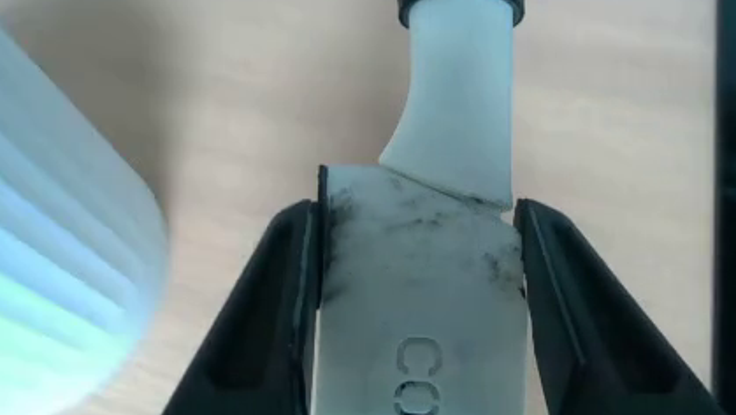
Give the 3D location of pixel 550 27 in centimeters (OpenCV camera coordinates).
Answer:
(13.1, -12.9, 41.7)

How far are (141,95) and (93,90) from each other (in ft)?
0.115

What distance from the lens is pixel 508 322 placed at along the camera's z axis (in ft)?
0.393

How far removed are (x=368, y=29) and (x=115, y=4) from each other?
194 mm

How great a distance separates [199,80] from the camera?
0.406m

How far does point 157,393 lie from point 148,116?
18.5cm

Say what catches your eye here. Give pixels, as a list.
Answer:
- knife (422, 298)

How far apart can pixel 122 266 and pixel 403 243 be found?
8.01 inches

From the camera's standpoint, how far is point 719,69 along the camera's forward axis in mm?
390

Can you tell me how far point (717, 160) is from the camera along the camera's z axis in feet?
1.183

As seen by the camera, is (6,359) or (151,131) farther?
(151,131)

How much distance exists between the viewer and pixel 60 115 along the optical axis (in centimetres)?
23.8

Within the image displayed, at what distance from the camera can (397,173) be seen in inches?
5.08

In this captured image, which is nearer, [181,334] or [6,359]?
[6,359]

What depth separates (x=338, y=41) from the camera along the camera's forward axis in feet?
1.368

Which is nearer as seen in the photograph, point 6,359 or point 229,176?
point 6,359

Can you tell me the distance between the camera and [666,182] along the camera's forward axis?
35.6 cm

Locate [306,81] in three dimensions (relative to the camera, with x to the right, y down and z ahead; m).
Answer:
(-0.043, -0.086, 0.402)
